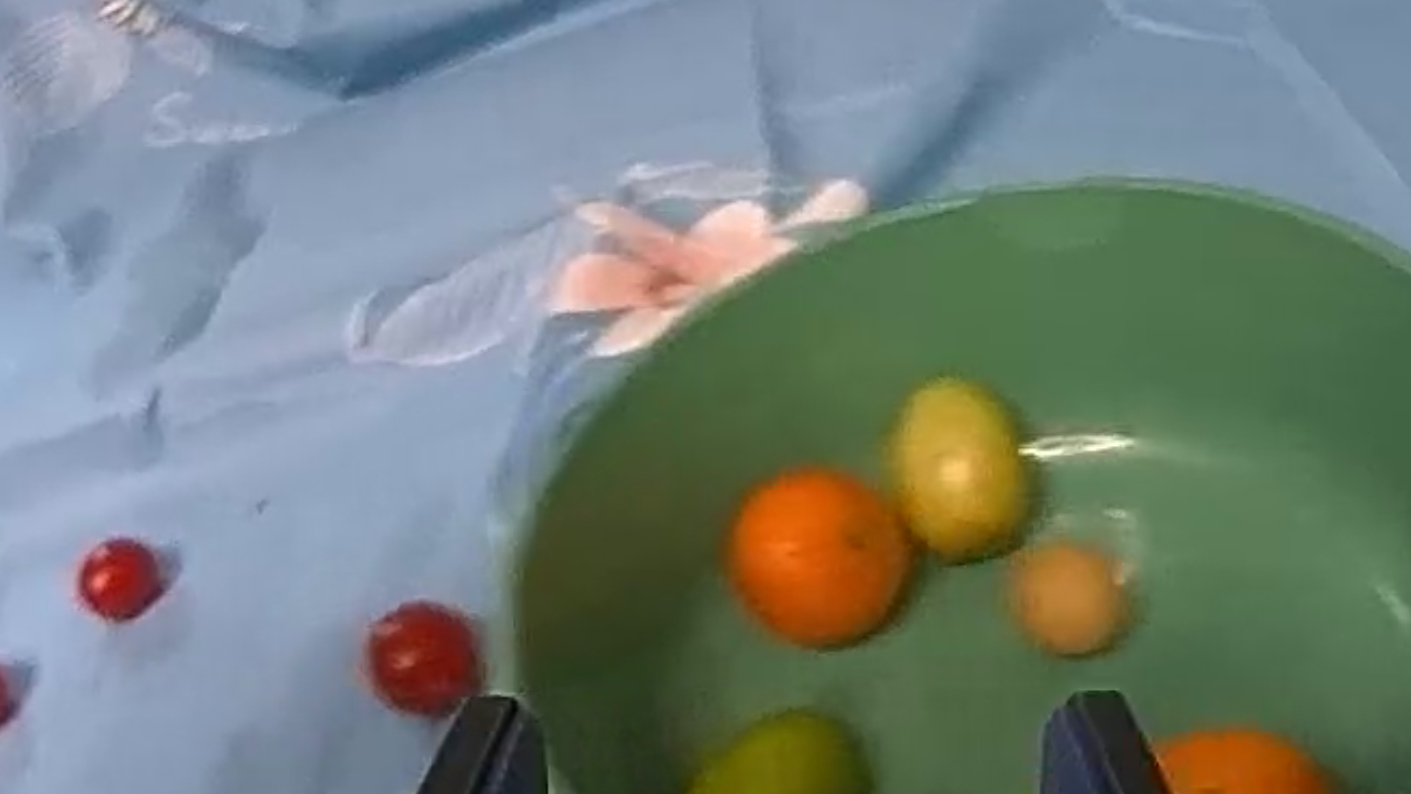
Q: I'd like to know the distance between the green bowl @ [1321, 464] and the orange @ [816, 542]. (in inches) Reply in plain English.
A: The distance is about 4.7 inches.
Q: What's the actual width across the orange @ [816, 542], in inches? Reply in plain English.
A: I'd put it at 1.7 inches.
